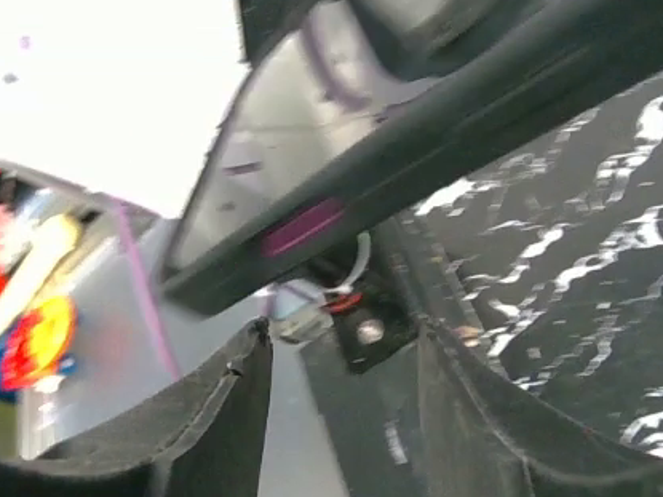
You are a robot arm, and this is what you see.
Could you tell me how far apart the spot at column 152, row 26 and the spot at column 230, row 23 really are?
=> 3.9 centimeters
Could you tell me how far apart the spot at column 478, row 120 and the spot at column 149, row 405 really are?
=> 6.3 centimeters
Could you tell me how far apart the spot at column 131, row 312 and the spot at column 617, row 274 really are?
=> 55.9 centimeters
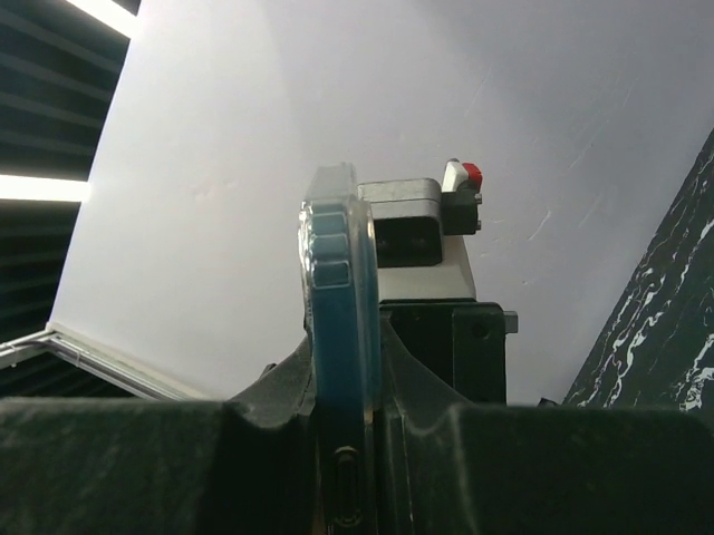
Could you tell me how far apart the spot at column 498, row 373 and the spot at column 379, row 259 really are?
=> 7.8 centimeters
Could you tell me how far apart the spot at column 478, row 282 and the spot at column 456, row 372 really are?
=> 57.7 centimeters
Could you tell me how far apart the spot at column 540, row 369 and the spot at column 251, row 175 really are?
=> 60.7 centimeters
